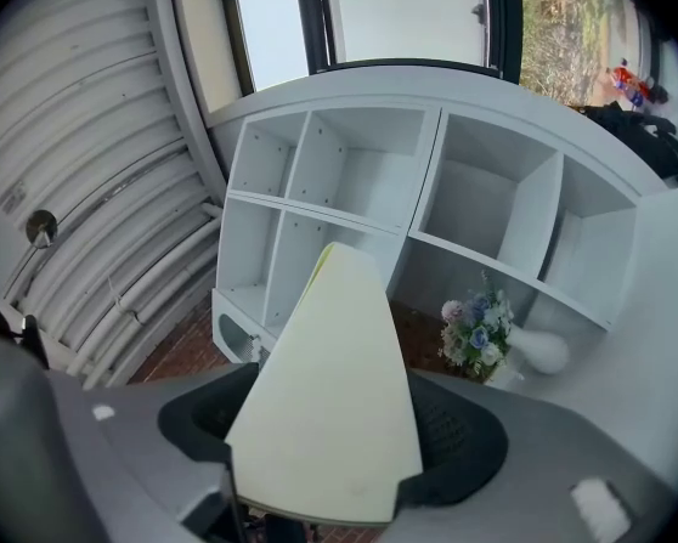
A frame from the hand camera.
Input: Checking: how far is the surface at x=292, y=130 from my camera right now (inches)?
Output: about 20.8 inches
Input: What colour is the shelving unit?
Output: White
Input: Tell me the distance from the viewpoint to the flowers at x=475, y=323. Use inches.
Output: about 13.1 inches
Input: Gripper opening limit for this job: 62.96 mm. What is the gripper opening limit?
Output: 62.96 mm
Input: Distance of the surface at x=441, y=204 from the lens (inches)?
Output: about 23.0 inches
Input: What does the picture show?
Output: A wide-angle view of a gripper with a pale, tapering sheet-like piece in front of empty cube shelves, with a vase of flowers lying on its side and windows behind.
